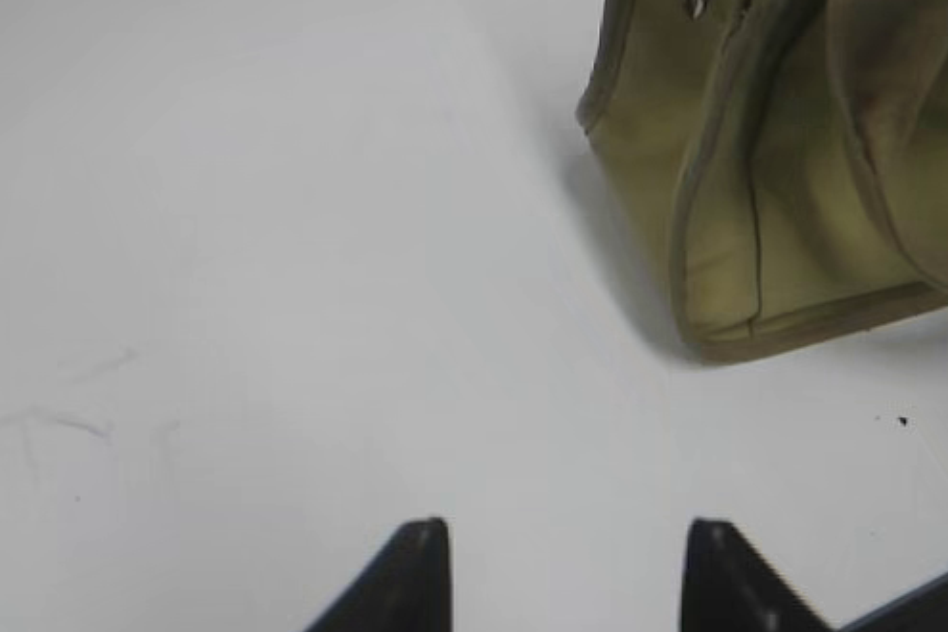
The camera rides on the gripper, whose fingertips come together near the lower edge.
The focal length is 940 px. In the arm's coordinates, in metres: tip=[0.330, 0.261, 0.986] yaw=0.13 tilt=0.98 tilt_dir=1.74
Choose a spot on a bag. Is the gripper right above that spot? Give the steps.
Bag: at (797, 159)
Where the gripper would land: below the picture
Gap right in the picture: about 0.084 m
Gap up in the picture: about 0.226 m
Picture right, in the arm's axes = (cos(yaw), sin(yaw)) = (cos(0.13), sin(0.13)) = (0.992, 0.130)
Picture up, in the arm's axes = (-sin(yaw), cos(yaw)) = (-0.130, 0.992)
Move = gap right * picture right + gap up * picture up = 0.084 * (0.992, 0.130) + 0.226 * (-0.130, 0.992) = (0.054, 0.235) m
Target = tip + move = (0.330, 0.261) + (0.054, 0.235) = (0.384, 0.496) m
Distance to move = sqrt(0.054^2 + 0.235^2) = 0.241 m
Lined up (within 0.02 m)? 0.241 >= 0.02, so no
